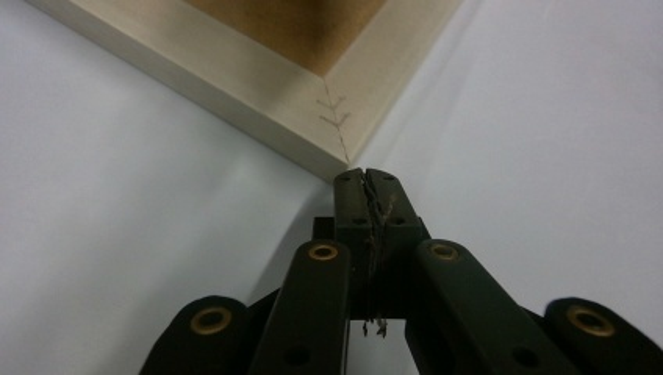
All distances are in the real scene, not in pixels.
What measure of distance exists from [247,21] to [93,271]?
109mm

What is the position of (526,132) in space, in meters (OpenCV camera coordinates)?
(0.080, -0.023, 0.138)

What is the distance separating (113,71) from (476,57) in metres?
0.152

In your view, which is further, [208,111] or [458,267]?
[208,111]

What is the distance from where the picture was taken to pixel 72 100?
0.123 m

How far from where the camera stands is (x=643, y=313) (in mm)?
114

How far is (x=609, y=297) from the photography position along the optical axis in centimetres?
11.5

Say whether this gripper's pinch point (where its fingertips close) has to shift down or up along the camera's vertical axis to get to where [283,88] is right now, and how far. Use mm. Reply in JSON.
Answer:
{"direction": "up", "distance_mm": 44}

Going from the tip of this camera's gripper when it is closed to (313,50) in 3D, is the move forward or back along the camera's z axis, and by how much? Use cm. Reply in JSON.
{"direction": "forward", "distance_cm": 2.5}

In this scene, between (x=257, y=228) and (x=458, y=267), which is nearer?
(x=458, y=267)

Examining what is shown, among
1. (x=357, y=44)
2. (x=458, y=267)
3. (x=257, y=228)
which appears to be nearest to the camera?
(x=458, y=267)

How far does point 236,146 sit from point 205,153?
0.013 metres

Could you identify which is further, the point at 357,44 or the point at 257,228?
the point at 357,44

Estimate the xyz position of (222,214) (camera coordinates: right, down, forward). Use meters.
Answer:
(-0.036, 0.009, 0.112)

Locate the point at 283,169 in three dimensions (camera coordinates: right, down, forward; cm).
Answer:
(-1.7, -0.7, 12.3)

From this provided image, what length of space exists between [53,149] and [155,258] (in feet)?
0.177

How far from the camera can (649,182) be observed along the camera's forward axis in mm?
136

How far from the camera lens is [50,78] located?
12.5cm

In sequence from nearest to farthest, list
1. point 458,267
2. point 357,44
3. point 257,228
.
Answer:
point 458,267 < point 257,228 < point 357,44

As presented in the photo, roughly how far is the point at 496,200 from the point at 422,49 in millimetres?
73

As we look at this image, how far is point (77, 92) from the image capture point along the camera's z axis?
0.407 feet

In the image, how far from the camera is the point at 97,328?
3.74 inches

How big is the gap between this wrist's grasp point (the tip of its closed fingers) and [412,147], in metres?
0.035

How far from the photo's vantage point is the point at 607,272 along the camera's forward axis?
0.389 ft

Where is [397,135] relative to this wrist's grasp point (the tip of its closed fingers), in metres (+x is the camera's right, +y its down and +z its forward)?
(0.016, -0.028, 0.018)

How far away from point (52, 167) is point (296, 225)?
0.276ft

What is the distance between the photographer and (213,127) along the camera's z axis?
0.395ft
